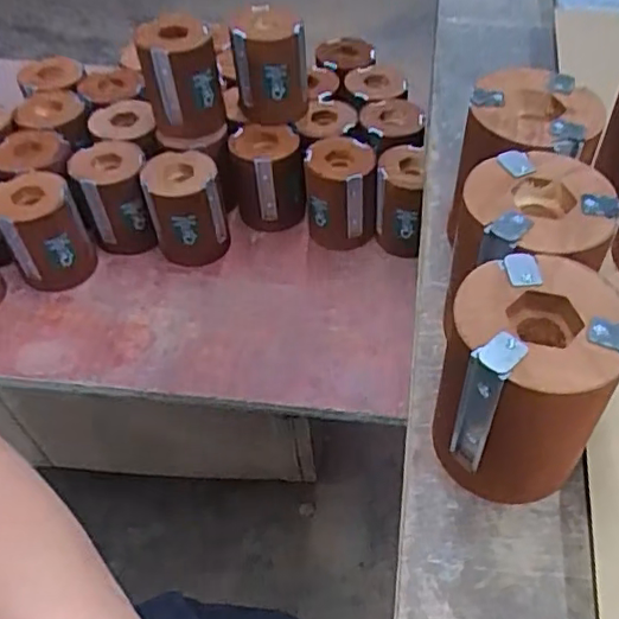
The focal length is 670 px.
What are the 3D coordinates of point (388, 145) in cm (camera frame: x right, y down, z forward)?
(9.3, -19.1, 79.7)

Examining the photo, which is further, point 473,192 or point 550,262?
point 473,192

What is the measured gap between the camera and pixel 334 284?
779 millimetres

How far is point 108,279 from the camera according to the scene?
806mm

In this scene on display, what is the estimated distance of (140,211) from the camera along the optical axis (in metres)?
0.774

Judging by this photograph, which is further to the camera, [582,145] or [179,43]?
[179,43]

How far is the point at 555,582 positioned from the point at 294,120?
0.673 meters

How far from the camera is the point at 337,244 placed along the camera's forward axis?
0.820 meters

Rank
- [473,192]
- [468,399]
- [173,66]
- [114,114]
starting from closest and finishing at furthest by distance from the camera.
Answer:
[468,399]
[473,192]
[173,66]
[114,114]

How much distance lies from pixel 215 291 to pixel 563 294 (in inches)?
20.73

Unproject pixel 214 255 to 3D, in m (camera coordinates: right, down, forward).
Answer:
(-0.112, -0.063, 0.830)

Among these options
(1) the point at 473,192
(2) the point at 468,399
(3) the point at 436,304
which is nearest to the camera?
(2) the point at 468,399

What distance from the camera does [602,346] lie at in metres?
0.273

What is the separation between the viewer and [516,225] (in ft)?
1.055

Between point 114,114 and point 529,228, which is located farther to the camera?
point 114,114

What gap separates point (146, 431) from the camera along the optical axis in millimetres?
961

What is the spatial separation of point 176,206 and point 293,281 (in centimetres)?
15.0

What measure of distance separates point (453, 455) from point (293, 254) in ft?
1.686

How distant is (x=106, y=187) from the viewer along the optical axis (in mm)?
761

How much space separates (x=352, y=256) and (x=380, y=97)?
8.53 inches

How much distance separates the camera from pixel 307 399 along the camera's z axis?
0.662 m

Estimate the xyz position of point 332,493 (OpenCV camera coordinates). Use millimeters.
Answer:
(37, 297, 1071)

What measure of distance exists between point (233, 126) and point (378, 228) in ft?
0.692
